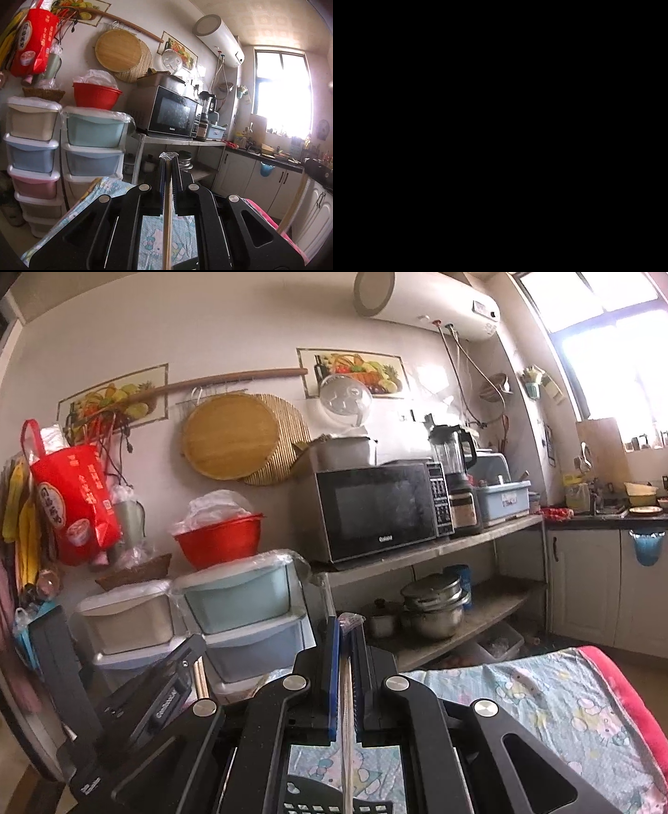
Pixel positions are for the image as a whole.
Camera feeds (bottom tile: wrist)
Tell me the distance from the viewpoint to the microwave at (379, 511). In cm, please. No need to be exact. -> About 84 centimeters
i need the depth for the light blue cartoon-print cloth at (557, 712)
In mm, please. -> About 292 millimeters
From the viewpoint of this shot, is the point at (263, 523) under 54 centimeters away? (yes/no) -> No
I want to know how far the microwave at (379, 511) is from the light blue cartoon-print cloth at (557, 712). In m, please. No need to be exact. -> About 0.70 meters
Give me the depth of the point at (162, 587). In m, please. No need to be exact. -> About 0.66 meters
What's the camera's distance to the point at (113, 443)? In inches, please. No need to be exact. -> About 33 inches
